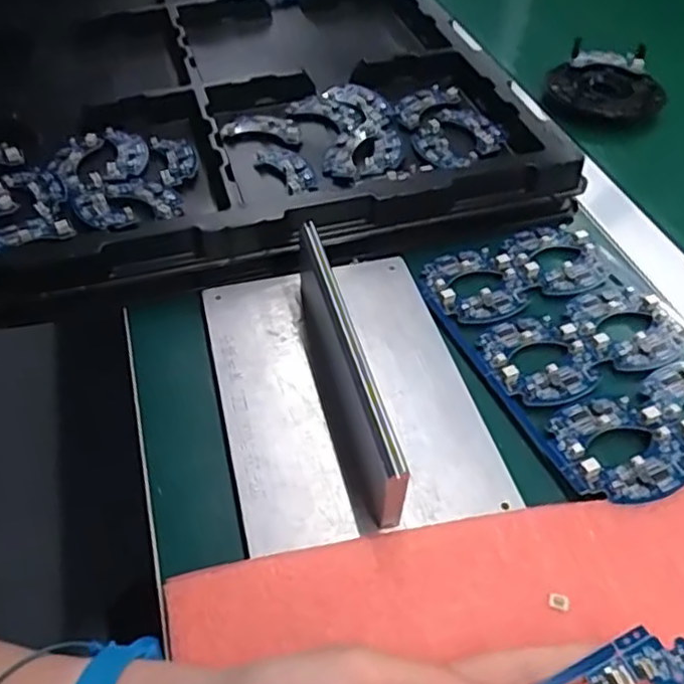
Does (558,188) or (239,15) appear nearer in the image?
(558,188)

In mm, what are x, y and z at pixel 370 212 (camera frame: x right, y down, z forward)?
(19, -89, 452)

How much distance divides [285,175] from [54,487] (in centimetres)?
29.9

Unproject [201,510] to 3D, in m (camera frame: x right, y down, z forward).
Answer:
(-0.075, 0.089, 0.346)

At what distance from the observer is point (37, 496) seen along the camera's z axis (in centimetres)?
50.0

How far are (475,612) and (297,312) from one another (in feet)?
0.68

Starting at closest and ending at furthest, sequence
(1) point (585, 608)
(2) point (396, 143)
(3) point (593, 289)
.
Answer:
(1) point (585, 608)
(3) point (593, 289)
(2) point (396, 143)

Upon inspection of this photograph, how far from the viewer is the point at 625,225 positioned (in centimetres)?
199.2

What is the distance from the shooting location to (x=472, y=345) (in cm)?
41.9

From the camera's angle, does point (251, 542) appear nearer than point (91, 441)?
Yes

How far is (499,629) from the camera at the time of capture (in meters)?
0.30

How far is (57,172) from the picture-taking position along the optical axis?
18.80 inches

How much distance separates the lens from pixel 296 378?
1.273 feet

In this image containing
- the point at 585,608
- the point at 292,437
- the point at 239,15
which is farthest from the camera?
the point at 239,15

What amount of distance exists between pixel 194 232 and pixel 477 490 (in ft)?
0.77

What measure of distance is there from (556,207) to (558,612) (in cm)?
29.8

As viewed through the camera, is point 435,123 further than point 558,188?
Yes

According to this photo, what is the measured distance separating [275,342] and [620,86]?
0.41 meters

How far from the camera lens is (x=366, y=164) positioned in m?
0.49

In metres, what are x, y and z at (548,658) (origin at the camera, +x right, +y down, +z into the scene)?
(0.081, 0.124, 0.268)

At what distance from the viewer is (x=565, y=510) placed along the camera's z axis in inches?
13.19

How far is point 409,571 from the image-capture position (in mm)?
306

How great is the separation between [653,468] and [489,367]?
0.330 ft
